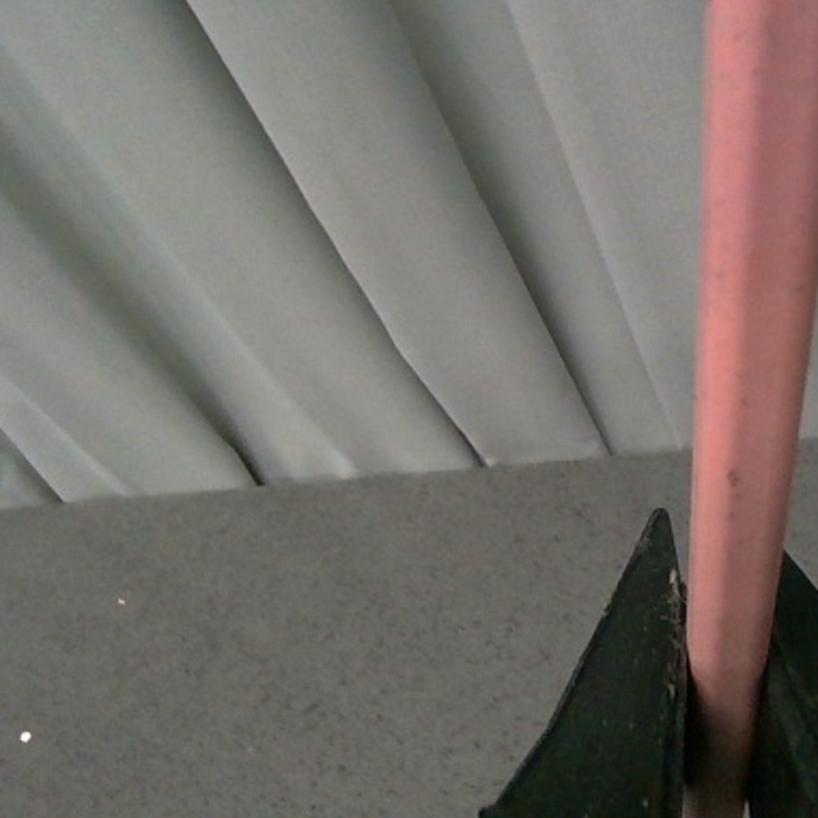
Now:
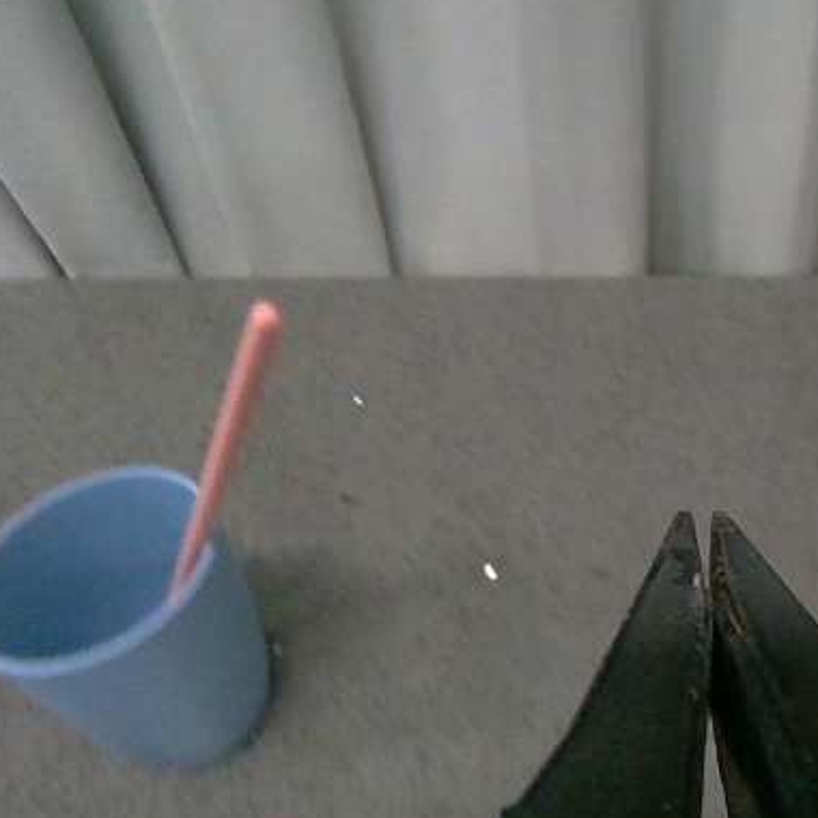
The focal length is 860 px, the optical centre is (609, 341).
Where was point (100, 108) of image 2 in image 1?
[516, 298]
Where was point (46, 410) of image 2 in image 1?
[512, 655]
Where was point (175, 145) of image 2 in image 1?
[592, 319]
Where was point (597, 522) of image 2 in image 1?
out of view
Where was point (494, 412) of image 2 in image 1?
out of view
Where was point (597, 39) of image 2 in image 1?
out of view
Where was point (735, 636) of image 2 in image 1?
on the gripper
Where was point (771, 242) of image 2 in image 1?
out of view
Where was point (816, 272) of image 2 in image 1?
out of view
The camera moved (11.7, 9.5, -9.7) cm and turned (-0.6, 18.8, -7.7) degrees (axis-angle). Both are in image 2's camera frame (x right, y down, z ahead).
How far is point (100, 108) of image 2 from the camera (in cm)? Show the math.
Match in image 1: (516, 298)
Lens distortion: small
With the camera's turn undone = (516, 298) rotated by (0.6, -18.8, 7.7) degrees = (218, 251)
Shift in y = 251 − 108 = 143 px
Pixels from centre = 251 − 341 = -90 px
Depth = (focal length × move down − pixels from centre × move ahead) ÷ shift = (860 × 9.5 − (-90) × (-9.7)) ÷ 143 = (8170 − 873) ÷ 143 = 7297 ÷ 143 = 51.0 cm
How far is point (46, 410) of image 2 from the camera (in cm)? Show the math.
Match in image 1: (512, 655)
Lens distortion: small
With the camera's turn undone = (512, 655) rotated by (0.6, -18.8, 7.7) degrees = (158, 640)
Shift in y = 640 − 410 = 230 px
Pixels from centre = 640 − 341 = 299 px
Depth = (focal length × move down − pixels from centre × move ahead) ÷ shift = (860 × 9.5 − 299 × (-9.7)) ÷ 230 = (8170 − (-2900.3)) ÷ 230 = 11070.3 ÷ 230 = 48.1 cm
